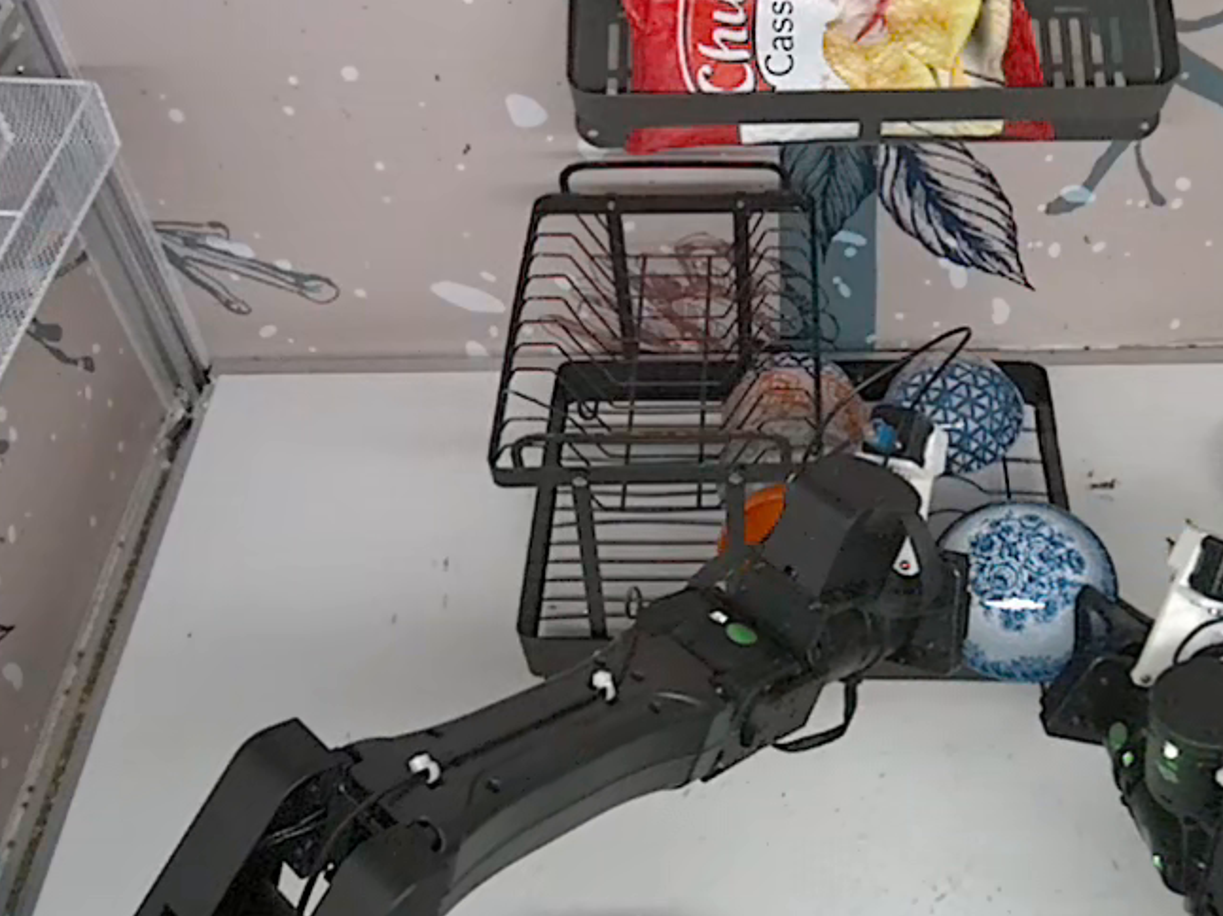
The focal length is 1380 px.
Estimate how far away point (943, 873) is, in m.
0.928
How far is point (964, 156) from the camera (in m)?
1.158
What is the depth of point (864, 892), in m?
0.918
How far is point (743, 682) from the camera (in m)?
0.628
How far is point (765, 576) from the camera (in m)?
0.691
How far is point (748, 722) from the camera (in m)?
0.649
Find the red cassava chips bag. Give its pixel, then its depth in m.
(909, 42), 0.906 m
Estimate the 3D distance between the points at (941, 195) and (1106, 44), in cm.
24.0
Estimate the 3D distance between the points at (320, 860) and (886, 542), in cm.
30.2
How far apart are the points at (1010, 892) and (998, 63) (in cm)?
55.3
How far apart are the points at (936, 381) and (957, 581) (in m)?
0.412
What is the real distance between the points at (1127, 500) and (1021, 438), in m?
0.104
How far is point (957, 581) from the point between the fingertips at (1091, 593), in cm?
13.4
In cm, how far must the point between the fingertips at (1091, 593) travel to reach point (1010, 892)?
21.7
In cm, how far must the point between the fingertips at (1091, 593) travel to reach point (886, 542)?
22.8
